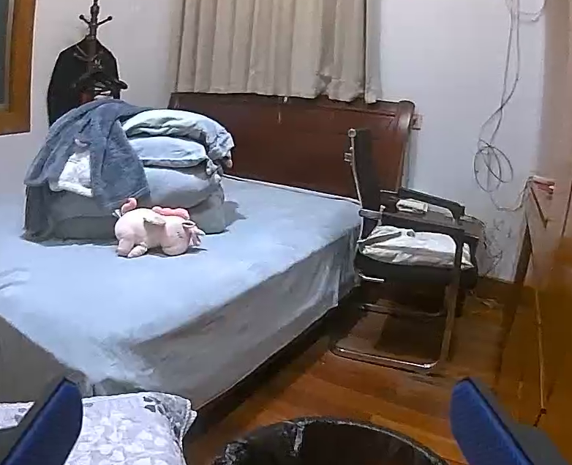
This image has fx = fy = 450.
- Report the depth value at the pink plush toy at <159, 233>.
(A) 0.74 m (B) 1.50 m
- (B) 1.50 m
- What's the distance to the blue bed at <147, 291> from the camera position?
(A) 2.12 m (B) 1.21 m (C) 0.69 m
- (B) 1.21 m
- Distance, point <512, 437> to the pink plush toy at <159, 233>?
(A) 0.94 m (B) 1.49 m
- (B) 1.49 m
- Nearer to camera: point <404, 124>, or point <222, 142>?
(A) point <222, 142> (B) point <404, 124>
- (A) point <222, 142>
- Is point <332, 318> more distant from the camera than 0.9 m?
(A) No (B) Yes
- (B) Yes
